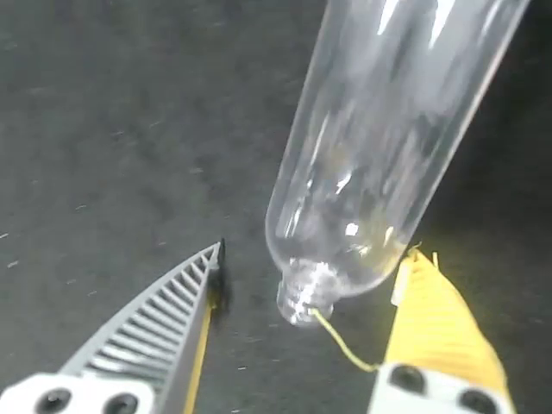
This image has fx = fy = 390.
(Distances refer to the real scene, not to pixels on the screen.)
Prompt: Quick check: how far is the point at column 528, row 27 from the point at column 118, row 78? A rough figure will do.
Response: Around 14 cm.

Prompt: The point at column 58, row 252 is it farther from camera than the point at column 128, row 98? (yes/no)
Response: yes

Prompt: Compute the depth of the point at column 528, row 27 in camera coordinates. A rough figure will do.
Response: Looks like 11 cm.

Prompt: What's the distance to the point at column 26, row 150 from the camera position? A rough figure will do.
Response: Estimated at 19 cm.

Prompt: Let me know whether the point at column 118, row 78 is farther from the camera than 40 cm. (yes/no)
Response: no

Prompt: Compute the depth of the point at column 16, row 19 in camera coordinates. A rough figure will do.
Response: 17 cm.

Prompt: For the log: distance between the point at column 476, row 271 and the point at column 128, row 98? A rough figure will do.
Response: I'd say 14 cm.

